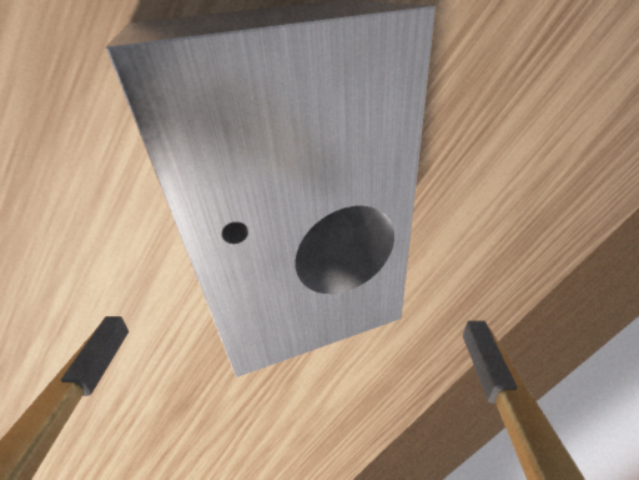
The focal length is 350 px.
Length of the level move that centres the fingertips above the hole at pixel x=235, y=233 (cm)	1.7
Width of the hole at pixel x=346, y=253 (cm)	4.3
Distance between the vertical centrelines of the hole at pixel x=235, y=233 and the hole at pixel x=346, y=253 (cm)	4.6
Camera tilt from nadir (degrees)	41
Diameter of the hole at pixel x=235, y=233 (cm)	0.9
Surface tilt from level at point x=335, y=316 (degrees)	0
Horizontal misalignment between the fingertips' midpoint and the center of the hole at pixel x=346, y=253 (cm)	3.2
